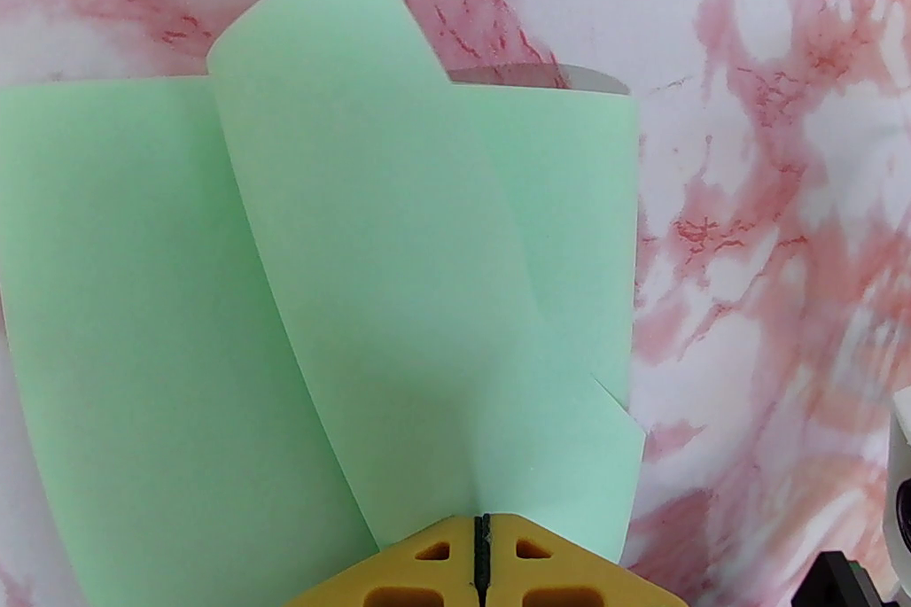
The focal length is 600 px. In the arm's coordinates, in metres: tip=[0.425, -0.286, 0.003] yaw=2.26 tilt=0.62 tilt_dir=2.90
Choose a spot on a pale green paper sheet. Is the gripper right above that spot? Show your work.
Pale green paper sheet: at (446, 391)
Where the gripper would land: (447, 521)
Error right in the image ≈ -0.002 m
Error up in the image ≈ 0.026 m
Image right, in the arm's axes = (cos(yaw), sin(yaw)) = (cos(2.26), sin(2.26)) = (-0.636, 0.772)
Image up, in the arm's axes = (-sin(yaw), cos(yaw)) = (-0.772, -0.636)
Move = error right × image right + error up × image up = -0.002 × (-0.636, 0.772) + 0.026 × (-0.772, -0.636) = (-0.019, -0.018) m
Target = tip + move = (0.425, -0.286) + (-0.019, -0.018) = (0.406, -0.304) m
Length of the move = √((-0.019)² + (-0.018)²) = 0.026 m
Lined up (within 0.02 m)? 0.026 ≥ 0.02, so no
